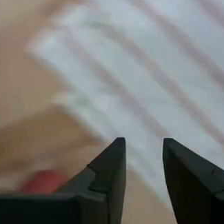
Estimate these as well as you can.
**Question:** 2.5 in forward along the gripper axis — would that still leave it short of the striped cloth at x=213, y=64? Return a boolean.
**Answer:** true

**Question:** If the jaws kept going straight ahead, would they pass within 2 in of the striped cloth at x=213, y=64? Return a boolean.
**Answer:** false

